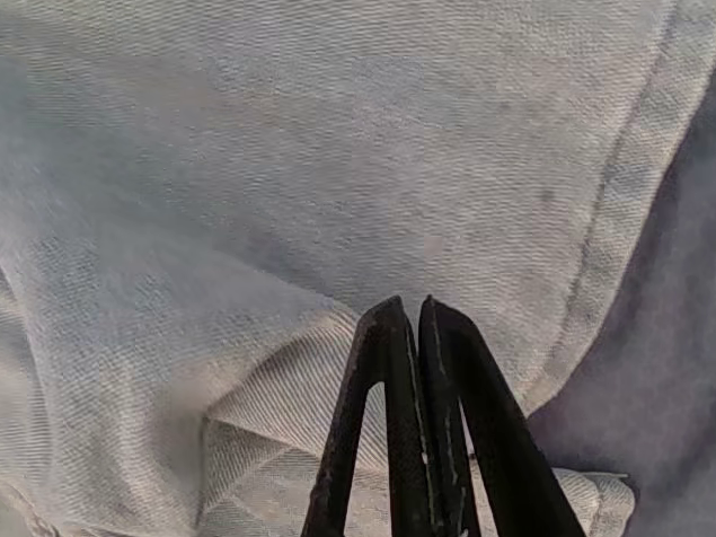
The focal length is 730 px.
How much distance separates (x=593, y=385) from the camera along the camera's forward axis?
0.832 feet

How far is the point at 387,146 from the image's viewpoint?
0.217 meters

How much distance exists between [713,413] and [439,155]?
12.8 centimetres

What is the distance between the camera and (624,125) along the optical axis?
0.666ft

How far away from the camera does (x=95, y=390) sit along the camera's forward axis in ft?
0.676

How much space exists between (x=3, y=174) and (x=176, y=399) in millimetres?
89

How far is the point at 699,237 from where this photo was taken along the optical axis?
23.3 centimetres

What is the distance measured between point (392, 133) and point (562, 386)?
10.6 centimetres

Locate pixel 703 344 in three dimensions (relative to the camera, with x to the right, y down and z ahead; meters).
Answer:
(0.114, 0.025, 0.238)

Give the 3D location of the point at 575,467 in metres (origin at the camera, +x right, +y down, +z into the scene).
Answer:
(0.080, 0.073, 0.262)

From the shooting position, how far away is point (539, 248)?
21.3 centimetres

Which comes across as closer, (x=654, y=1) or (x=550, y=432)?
(x=654, y=1)

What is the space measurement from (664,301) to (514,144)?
0.260ft

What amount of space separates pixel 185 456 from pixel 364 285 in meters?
0.075

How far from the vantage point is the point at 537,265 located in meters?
0.214

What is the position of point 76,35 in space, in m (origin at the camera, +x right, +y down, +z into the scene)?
(-0.088, -0.072, 0.231)

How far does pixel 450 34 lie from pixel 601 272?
0.081 meters

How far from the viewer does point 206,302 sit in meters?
0.206

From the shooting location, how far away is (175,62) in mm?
227
